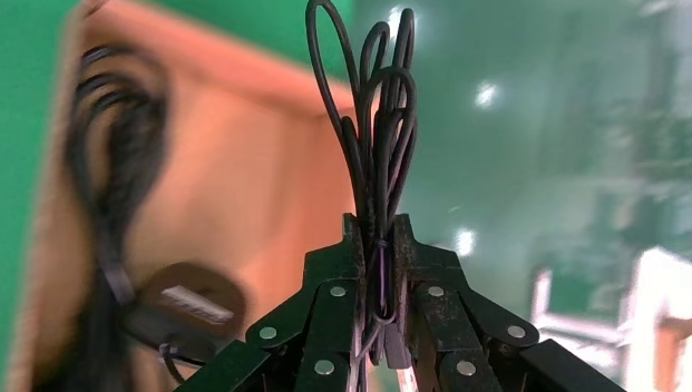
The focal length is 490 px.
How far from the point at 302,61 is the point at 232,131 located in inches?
3.31

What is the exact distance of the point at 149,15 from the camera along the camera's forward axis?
0.258 metres

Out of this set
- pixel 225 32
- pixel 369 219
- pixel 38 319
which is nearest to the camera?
pixel 369 219

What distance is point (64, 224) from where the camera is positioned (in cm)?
25.7

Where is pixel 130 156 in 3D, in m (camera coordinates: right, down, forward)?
(-0.123, -0.022, 0.279)

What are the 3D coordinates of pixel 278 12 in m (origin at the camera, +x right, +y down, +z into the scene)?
(-0.049, -0.132, 0.357)

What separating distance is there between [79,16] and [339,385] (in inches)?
10.31

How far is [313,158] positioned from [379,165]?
0.772ft

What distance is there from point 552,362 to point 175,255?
0.255 m

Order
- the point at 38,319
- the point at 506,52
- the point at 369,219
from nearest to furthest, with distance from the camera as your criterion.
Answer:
the point at 369,219 → the point at 38,319 → the point at 506,52

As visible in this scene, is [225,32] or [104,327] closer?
[104,327]

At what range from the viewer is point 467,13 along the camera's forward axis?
4.892 ft

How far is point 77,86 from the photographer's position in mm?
262

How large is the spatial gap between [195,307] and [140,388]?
6.1 centimetres

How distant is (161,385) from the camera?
29.1cm

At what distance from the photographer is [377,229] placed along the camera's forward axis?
147 millimetres

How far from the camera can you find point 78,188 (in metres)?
0.259

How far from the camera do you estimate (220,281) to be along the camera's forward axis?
300mm

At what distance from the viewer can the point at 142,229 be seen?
286 millimetres

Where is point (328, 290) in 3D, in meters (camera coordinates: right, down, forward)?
(-0.004, 0.022, 0.113)

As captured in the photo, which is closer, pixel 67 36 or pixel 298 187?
pixel 67 36

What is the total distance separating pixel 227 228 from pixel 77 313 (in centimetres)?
10.3
